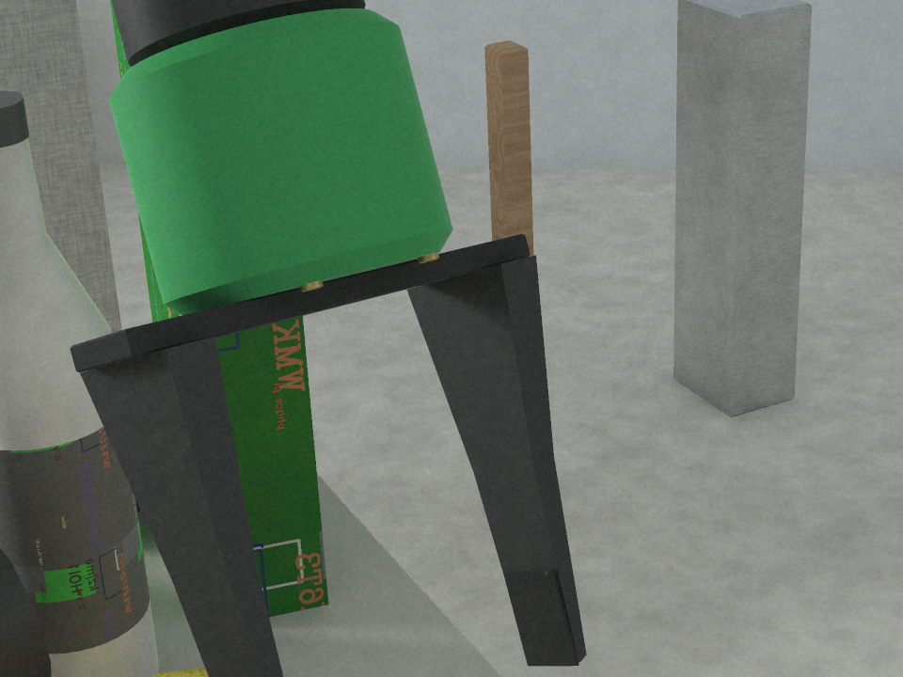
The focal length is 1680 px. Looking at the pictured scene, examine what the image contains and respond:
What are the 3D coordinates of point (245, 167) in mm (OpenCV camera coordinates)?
(-43, -36, 353)

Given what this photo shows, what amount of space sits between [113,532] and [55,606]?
1.70 inches

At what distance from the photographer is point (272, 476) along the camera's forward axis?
2.819ft

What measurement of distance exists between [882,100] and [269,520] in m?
2.97

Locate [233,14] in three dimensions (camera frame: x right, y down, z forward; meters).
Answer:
(-0.046, -0.069, 0.358)

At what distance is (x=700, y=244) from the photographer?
2616mm

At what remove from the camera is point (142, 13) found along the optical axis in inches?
14.41

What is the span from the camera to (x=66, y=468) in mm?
764

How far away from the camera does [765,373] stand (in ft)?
8.70

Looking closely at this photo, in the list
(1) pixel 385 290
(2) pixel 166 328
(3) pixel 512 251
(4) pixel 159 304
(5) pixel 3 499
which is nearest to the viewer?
(2) pixel 166 328

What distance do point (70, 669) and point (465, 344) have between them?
459mm

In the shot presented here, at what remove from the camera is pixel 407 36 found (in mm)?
3704

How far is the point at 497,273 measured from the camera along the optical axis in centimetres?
40.3

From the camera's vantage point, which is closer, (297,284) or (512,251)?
(297,284)

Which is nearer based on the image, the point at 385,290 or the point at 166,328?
the point at 166,328

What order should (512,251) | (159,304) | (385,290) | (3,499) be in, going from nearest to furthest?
(385,290) < (512,251) < (3,499) < (159,304)

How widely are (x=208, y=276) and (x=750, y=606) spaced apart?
1910 mm

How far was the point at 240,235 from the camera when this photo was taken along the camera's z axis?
35.4cm

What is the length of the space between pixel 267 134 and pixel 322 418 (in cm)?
237.8

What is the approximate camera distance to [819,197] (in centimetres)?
353.3

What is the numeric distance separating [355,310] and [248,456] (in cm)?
226.0

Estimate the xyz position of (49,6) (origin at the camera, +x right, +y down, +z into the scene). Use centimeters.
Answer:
(-32.4, -26.8, 135.6)
